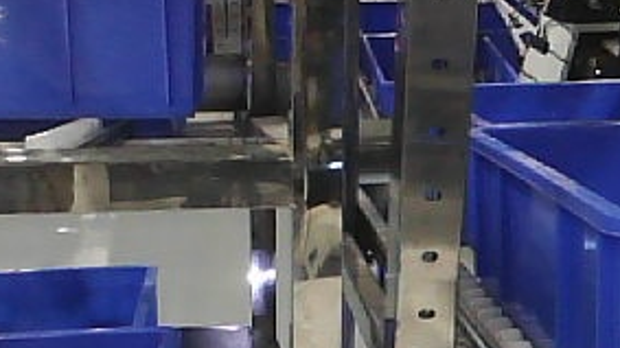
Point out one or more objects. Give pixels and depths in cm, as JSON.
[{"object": "blue bin", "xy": [14, 300], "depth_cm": 156.5}]
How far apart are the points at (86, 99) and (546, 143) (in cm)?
48.9
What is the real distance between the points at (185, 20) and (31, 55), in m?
0.163
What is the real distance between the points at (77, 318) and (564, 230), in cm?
91.7
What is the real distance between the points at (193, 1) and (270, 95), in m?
0.306
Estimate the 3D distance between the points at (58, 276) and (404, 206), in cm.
91.1
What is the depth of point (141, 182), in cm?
75.9
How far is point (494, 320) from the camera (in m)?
1.083
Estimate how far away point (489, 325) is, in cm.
107.9
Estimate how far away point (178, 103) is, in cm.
114.5
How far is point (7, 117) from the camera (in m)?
1.135
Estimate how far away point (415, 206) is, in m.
0.810
